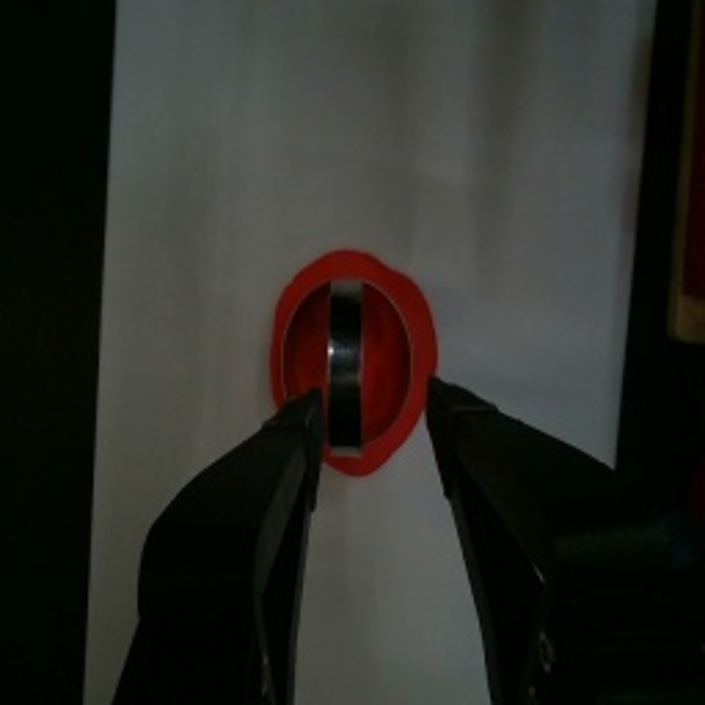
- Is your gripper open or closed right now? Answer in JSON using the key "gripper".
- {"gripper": "open"}
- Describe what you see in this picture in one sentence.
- My two dark gripper fingers reach toward an oval metal cutter with a strap handle, which sits on a flattened piece of red dough on a white surface.
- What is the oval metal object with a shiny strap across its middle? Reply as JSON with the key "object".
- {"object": "cutter"}
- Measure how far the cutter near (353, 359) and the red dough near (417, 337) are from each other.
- 7.1 cm
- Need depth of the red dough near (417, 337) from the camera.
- 22.1 cm
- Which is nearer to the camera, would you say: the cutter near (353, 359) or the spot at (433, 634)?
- the cutter near (353, 359)
